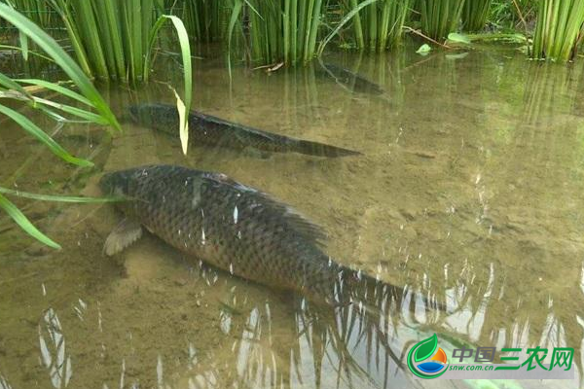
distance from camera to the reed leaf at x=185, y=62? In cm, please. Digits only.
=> 144
